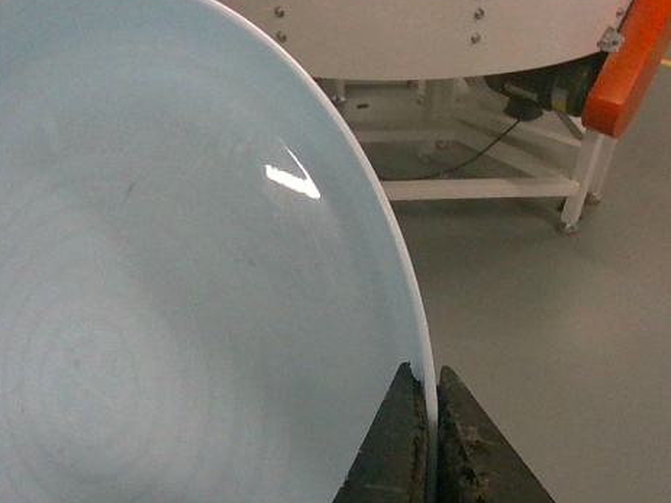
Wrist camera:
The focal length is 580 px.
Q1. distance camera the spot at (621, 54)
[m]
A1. 1.30 m.

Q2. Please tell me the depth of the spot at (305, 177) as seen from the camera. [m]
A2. 0.11 m.

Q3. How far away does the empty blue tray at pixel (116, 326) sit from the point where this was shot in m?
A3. 0.14 m.

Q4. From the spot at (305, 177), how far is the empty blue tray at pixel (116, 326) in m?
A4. 0.06 m.

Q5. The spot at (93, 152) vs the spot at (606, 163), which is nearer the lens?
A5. The spot at (93, 152).

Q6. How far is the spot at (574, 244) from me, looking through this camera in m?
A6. 1.72 m.

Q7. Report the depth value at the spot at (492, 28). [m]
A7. 1.14 m.

